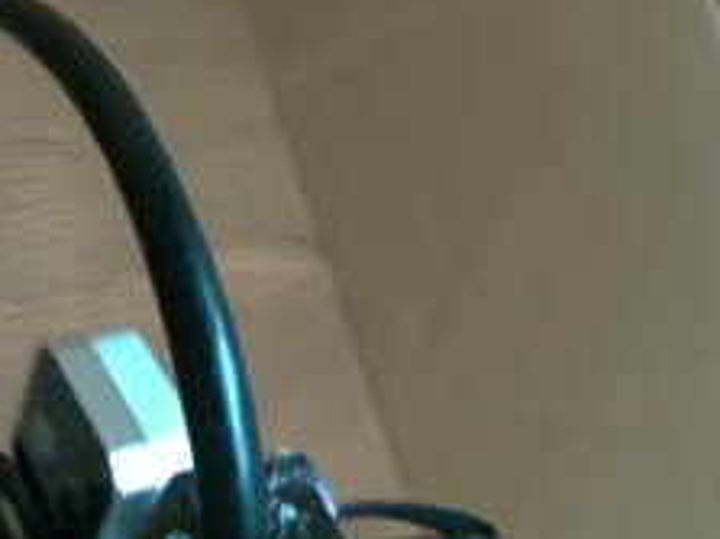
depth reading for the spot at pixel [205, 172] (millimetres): 936
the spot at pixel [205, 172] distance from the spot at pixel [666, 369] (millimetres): 436
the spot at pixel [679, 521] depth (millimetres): 962
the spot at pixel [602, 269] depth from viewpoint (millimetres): 952
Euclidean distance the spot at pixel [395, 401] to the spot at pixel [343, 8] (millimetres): 391
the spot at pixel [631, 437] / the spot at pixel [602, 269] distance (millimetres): 150
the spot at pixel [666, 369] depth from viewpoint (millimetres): 943
